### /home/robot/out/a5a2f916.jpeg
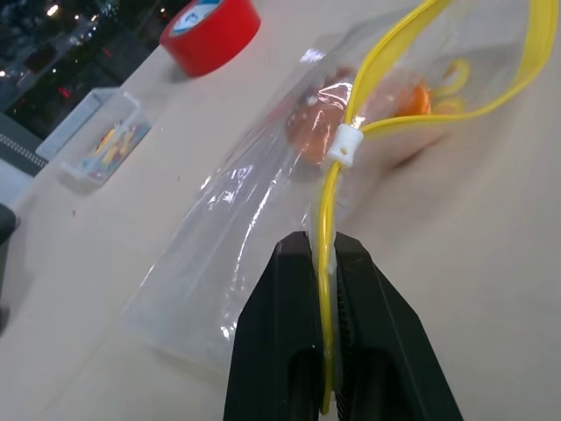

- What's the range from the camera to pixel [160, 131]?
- 35.5cm
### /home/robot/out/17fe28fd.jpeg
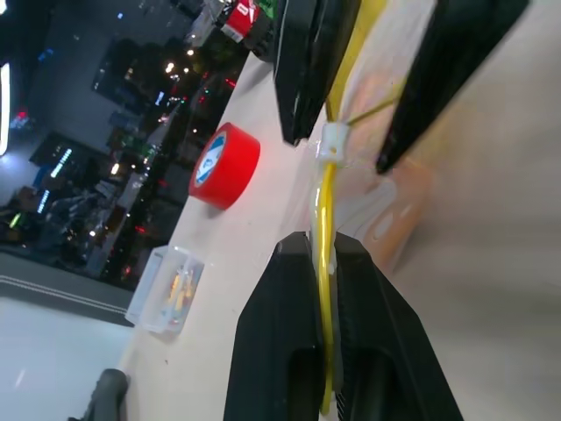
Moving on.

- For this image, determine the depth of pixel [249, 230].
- 36.2cm
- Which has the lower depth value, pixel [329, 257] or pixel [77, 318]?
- Pixel [329, 257]
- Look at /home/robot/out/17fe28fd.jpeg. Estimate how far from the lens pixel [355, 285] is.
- 6.7cm
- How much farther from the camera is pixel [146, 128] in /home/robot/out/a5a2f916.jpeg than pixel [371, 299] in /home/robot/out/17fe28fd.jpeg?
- 30.9cm
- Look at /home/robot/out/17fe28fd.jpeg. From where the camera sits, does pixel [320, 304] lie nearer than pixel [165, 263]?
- Yes
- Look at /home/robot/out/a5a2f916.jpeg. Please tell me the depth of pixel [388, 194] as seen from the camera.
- 15.8cm
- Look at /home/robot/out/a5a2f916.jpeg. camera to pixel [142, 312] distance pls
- 19.8cm
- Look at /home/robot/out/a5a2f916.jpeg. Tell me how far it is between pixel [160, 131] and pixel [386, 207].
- 27.5cm
